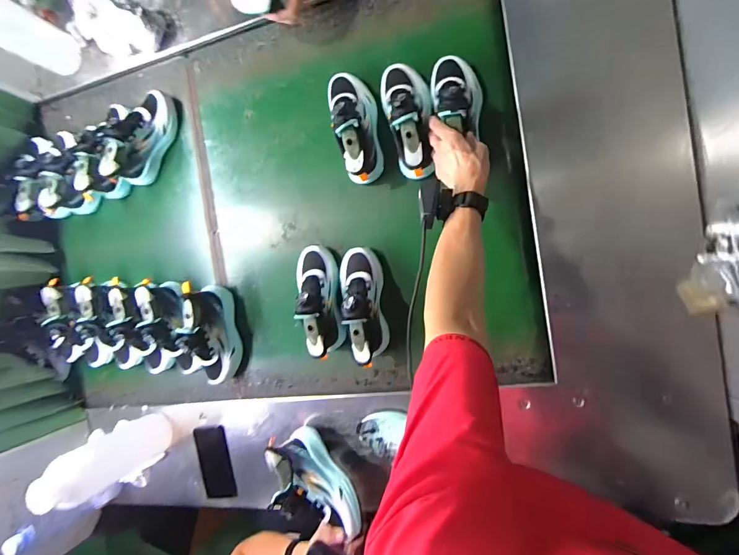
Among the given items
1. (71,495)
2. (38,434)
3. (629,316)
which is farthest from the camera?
(38,434)

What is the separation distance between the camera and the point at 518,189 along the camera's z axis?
67.8 centimetres

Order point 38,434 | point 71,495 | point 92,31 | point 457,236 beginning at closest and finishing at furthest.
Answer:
point 457,236 → point 71,495 → point 92,31 → point 38,434

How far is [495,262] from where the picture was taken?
2.251 feet

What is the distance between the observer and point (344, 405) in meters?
0.768

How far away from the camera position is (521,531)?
21.7 centimetres

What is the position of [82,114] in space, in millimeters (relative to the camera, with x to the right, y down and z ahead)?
(-685, -389, 871)

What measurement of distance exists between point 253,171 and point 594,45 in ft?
2.159

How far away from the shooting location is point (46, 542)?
80.1 centimetres

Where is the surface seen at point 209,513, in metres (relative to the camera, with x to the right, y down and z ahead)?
(-0.608, 0.896, 1.390)

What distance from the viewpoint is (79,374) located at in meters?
0.978

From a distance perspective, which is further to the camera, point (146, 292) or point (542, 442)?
point (146, 292)

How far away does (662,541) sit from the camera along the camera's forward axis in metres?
0.268

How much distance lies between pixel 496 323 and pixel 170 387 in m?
0.790

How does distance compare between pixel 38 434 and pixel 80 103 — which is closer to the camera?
pixel 80 103

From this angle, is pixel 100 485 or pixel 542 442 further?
pixel 100 485

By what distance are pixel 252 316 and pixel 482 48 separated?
71.2cm

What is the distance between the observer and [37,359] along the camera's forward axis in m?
0.929

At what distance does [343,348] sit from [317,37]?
63.9 cm

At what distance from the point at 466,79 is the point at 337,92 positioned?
9.34 inches

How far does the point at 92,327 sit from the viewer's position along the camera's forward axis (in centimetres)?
87.9

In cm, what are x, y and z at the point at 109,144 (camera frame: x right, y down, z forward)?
(-55.8, -28.4, 78.2)

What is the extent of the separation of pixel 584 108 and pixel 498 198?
7.34 inches
